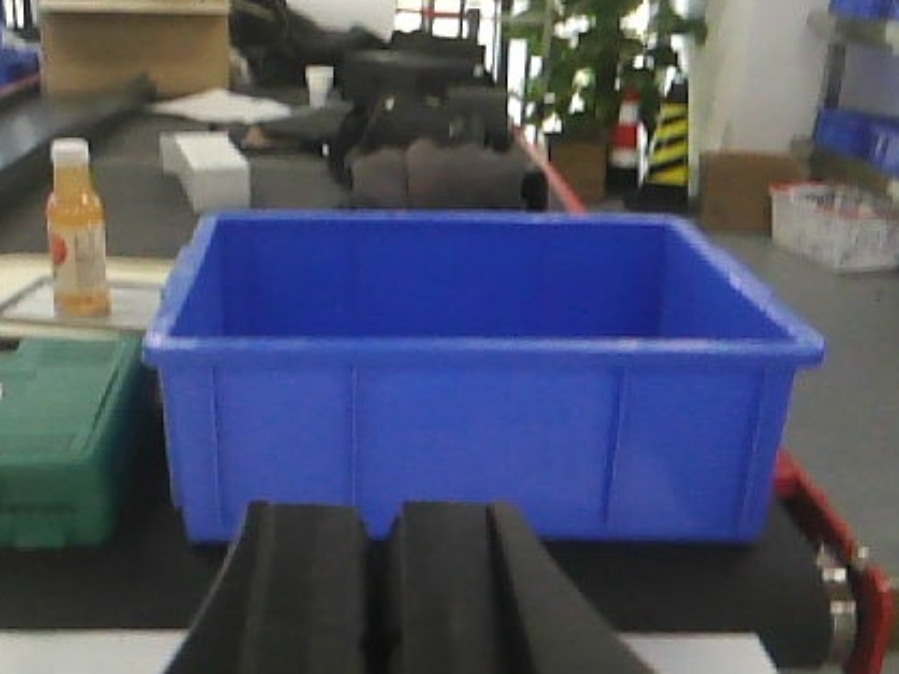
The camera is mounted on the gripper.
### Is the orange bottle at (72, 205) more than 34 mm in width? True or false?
true

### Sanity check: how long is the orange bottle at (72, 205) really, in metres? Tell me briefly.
At its longest, the orange bottle at (72, 205) measures roughly 0.199 m.

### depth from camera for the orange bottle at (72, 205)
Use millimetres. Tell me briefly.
The range from the camera to the orange bottle at (72, 205) is 1192 mm.

